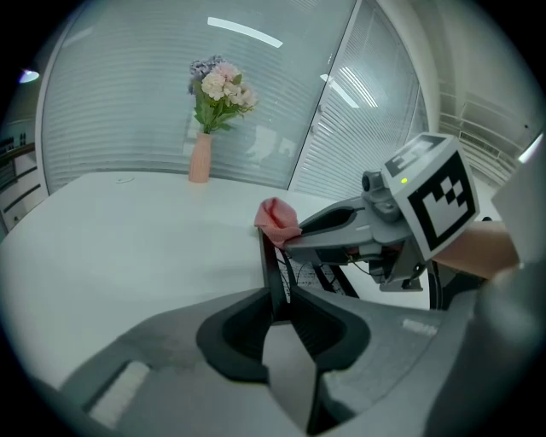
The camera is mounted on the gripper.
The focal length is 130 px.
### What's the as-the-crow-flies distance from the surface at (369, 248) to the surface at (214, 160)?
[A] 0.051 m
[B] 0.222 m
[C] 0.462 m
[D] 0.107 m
C

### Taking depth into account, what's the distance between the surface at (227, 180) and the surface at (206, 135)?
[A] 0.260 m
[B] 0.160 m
B

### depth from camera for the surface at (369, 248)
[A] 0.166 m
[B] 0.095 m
B

